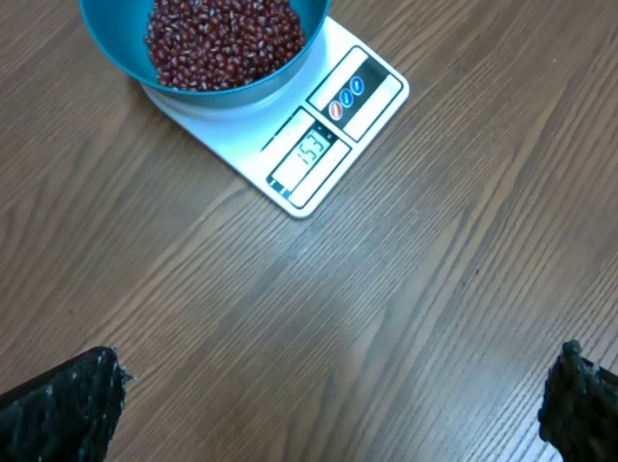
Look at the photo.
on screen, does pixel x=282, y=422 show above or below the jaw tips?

Pixel x=282, y=422 appears below the jaw tips in the picture.

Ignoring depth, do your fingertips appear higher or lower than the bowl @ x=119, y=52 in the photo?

The fingertips are lower in the photo.

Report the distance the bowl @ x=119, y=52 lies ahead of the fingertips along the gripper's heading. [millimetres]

Looks like 253 millimetres.

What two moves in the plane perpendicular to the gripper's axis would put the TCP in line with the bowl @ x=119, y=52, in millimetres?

Shift 152 millimetres to the left and 39 millimetres up.

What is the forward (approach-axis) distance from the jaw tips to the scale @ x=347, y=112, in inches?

11.9 inches or so.

